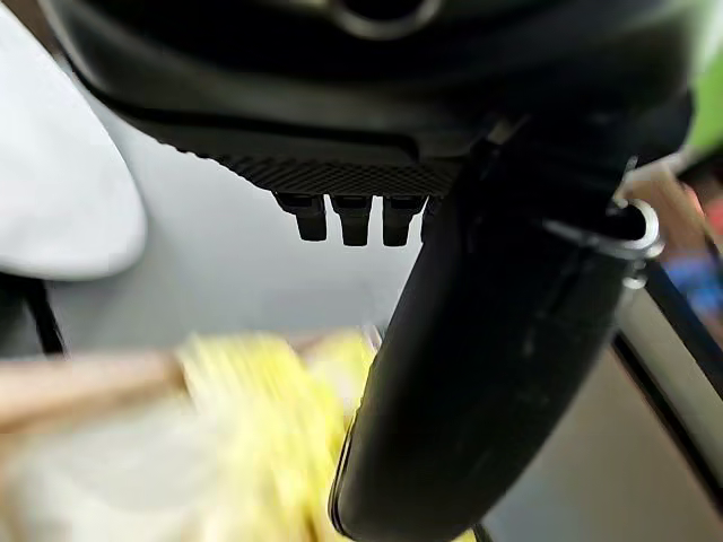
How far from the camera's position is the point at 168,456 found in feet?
0.55

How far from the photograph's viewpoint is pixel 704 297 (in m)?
0.33

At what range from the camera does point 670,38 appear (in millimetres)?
39

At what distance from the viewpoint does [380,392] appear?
73 millimetres

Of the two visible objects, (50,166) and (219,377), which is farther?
(50,166)

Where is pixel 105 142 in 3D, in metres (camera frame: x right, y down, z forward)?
(-0.683, -0.360, 0.845)

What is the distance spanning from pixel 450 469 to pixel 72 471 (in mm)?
155

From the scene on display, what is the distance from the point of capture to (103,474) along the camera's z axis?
14.3cm

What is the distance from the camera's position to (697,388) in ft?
1.14

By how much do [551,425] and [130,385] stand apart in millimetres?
196

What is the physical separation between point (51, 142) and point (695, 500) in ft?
4.01

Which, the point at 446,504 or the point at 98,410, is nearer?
the point at 446,504

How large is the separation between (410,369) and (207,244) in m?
0.89

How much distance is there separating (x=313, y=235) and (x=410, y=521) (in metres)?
0.12

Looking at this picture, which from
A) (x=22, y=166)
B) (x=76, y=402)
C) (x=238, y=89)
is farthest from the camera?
(x=22, y=166)

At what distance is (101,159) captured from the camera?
31.91 inches

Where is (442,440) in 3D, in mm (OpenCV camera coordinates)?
(12, 29, 65)

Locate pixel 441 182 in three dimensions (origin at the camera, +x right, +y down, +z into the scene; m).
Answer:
(0.013, -0.023, 0.074)

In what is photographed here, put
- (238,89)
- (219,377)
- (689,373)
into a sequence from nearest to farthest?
(238,89), (219,377), (689,373)

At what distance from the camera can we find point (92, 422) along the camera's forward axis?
15.0 centimetres

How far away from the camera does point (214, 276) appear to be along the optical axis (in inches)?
32.18

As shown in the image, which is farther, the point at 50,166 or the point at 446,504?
the point at 50,166

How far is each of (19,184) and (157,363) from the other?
63.0cm
